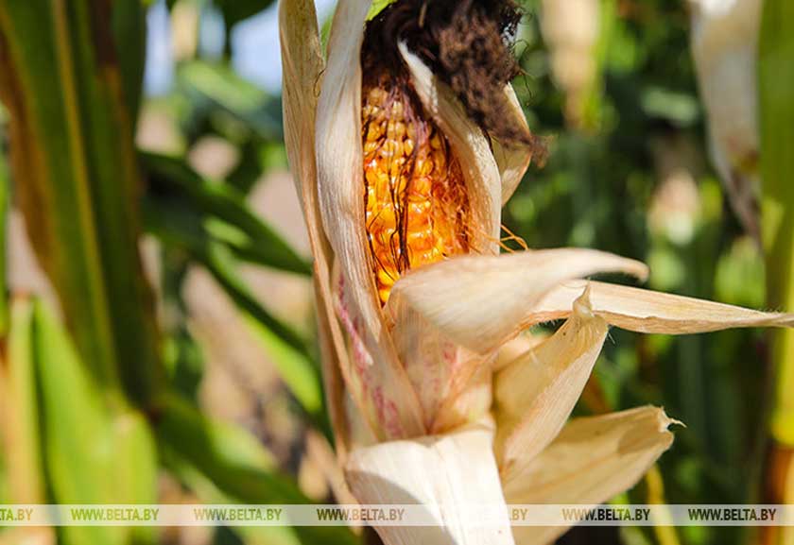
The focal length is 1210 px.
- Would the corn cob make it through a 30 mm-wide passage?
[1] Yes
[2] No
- 2
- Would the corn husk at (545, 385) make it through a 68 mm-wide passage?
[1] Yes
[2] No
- 1
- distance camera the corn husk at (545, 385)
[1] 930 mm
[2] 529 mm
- 2
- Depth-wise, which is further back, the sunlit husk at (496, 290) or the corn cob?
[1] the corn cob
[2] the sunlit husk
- 1
